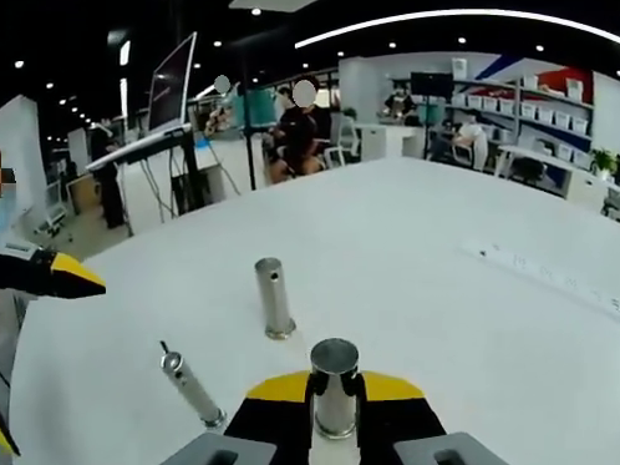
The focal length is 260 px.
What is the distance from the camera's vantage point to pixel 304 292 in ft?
0.83

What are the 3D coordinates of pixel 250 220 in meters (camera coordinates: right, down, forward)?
(-0.098, -0.022, 0.433)

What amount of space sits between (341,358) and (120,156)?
1.854 feet

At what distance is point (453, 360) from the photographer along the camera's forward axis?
0.519 feet

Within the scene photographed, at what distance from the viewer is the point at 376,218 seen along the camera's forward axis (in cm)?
40.6

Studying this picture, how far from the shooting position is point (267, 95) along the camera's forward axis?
158.9 centimetres

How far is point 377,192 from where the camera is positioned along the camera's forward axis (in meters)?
0.53

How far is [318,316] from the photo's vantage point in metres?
0.22

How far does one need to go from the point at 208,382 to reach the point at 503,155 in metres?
3.06

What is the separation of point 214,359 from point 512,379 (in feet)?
0.75

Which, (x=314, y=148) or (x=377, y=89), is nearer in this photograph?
(x=314, y=148)

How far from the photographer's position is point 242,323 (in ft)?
0.71

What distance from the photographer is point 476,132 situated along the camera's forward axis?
10.504 ft

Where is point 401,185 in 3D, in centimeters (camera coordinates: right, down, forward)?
(21.1, -11.3, 58.3)

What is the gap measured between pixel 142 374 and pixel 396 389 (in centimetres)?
19.5

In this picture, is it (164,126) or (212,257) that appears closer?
(212,257)

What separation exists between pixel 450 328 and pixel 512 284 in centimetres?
11.6

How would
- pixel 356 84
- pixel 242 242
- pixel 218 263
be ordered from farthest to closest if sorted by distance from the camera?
pixel 356 84, pixel 242 242, pixel 218 263

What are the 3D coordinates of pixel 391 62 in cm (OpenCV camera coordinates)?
(169.2, -371.3, 467.5)

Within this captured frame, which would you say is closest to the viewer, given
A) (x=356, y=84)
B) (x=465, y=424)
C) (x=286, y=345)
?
(x=465, y=424)

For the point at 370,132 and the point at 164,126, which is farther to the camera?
the point at 370,132

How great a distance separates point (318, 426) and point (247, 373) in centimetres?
6.9

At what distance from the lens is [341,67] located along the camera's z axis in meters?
5.04
